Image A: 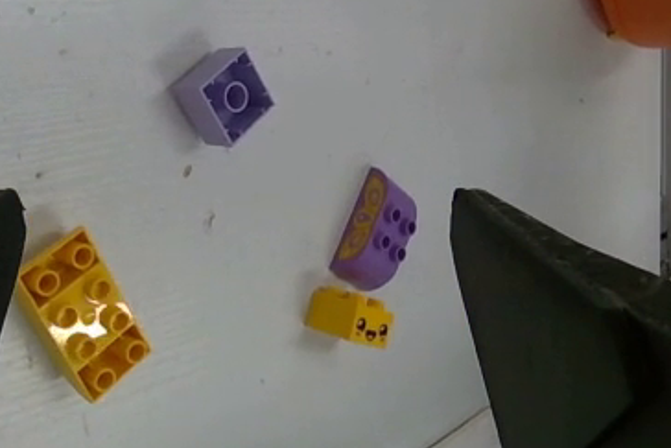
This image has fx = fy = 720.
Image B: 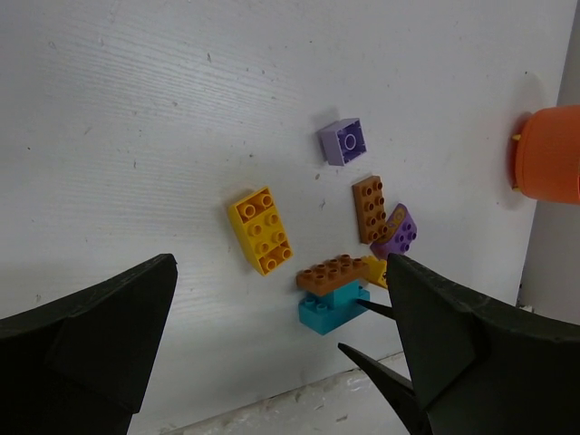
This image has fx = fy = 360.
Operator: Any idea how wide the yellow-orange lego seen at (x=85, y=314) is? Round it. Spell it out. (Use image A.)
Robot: Three centimetres
